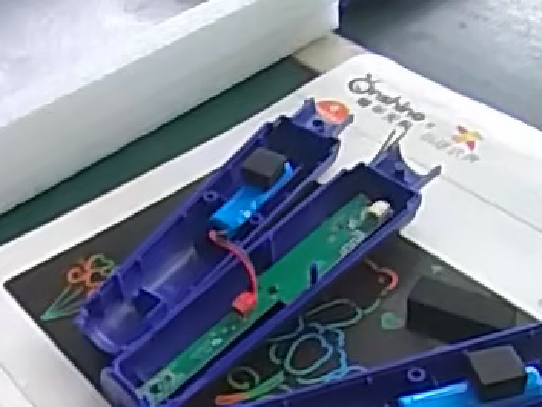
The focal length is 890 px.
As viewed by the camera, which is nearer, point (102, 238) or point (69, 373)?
point (69, 373)

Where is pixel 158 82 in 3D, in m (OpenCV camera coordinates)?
(-0.058, -0.063, 0.459)

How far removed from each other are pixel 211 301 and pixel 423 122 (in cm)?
17.6

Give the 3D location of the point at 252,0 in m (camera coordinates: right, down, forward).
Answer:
(-0.010, -0.113, 0.494)

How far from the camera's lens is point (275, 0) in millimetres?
500

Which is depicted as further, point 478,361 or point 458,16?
point 458,16

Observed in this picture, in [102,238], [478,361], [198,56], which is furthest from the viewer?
[198,56]

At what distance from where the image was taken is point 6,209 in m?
0.42

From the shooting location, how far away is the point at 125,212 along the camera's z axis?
422 millimetres

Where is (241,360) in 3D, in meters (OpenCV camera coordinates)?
(-0.011, 0.060, 0.344)

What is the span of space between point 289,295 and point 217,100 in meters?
0.17

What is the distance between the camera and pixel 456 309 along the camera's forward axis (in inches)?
14.18

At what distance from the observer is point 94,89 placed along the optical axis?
16.86 inches

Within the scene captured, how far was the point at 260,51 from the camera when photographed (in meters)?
0.51

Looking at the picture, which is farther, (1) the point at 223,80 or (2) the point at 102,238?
(1) the point at 223,80

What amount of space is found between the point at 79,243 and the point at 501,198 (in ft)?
0.64

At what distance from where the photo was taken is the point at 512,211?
40.6 centimetres

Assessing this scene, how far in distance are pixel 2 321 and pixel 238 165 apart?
12.2 cm

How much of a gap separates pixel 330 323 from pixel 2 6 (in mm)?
323

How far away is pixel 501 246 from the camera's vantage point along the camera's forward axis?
15.29 inches

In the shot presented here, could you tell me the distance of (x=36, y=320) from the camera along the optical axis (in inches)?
14.50

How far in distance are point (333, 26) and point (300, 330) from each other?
0.26 m

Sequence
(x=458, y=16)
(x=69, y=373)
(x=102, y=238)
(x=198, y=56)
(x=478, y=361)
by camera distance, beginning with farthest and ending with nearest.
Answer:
(x=458, y=16)
(x=198, y=56)
(x=102, y=238)
(x=69, y=373)
(x=478, y=361)
